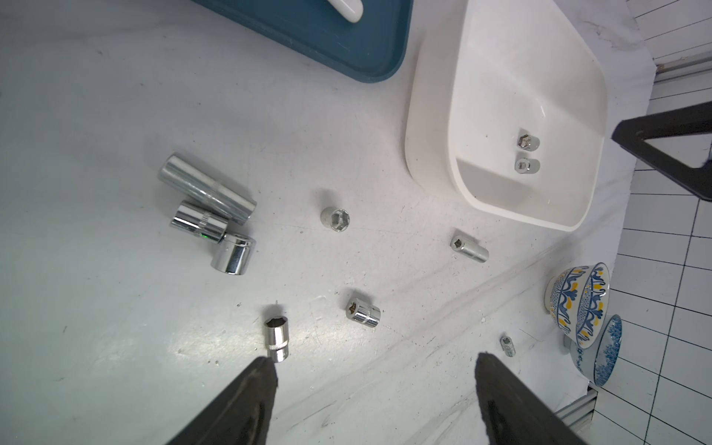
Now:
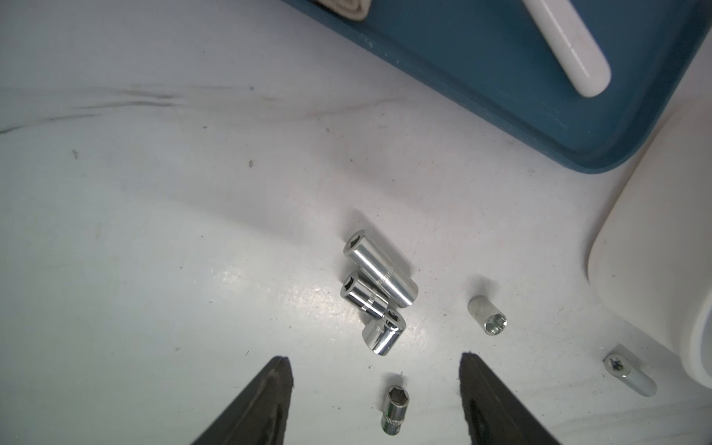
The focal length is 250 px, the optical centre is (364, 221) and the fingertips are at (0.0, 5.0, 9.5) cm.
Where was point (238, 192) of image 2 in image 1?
out of view
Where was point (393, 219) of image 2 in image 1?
[212, 143]
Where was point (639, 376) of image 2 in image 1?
[474, 246]
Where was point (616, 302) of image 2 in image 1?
[437, 190]
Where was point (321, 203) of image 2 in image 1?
[116, 132]
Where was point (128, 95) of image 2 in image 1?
out of view
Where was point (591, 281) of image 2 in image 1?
[414, 178]
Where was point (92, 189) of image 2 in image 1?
out of view
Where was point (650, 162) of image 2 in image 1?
[418, 73]
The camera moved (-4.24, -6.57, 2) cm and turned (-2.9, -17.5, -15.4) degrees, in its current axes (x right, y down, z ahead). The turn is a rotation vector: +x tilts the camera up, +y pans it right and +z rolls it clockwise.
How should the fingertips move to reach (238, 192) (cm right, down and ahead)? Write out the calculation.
Same point in image 1: out of view, so can't triangulate
Depth: about 12.4 cm
Right of the camera = (x - centre x) * depth / focal length = (238 - 364) * 12.4 / 250 = -6.2 cm
Down from the camera = (y - centre y) * depth / focal length = (192 - 221) * 12.4 / 250 = -1.4 cm
From the fingertips = (right, down, depth) - fingertips = (-6.2, -1.4, 12.4) - (0.0, 5.0, 9.5) = (-6.2, -6.4, 2.9) cm
Between the fingers? no
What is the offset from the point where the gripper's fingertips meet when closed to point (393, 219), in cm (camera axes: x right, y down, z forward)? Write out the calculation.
Same point in image 1: (212, 143)
Lens distortion: small
With the camera's turn undone = (212, 143) rotated by (2.9, 17.5, 15.4) degrees = (324, 114)
Shift in y = 114 - 219 = -105 px
Pixels from centre = 114 - 221 = -107 px
Depth = (focal length * move down - pixels from centre * move ahead) / shift = (250 * (-6.57) - (-107) * 2) / (-105) = (-1642.5 - (-214)) / (-105) = -1428.5 / (-105) = 13.6 cm
Right of the camera = (x - centre x) * depth / focal length = (393 - 364) * 13.6 / 250 = 1.6 cm
Down from the camera = (y - centre y) * depth / focal length = (219 - 221) * 13.6 / 250 = -0.1 cm
From the fingertips = (right, down, depth) - fingertips = (1.6, -0.1, 13.6) - (0.0, 5.0, 9.5) = (1.6, -5.1, 4.1) cm
Between the fingers? no
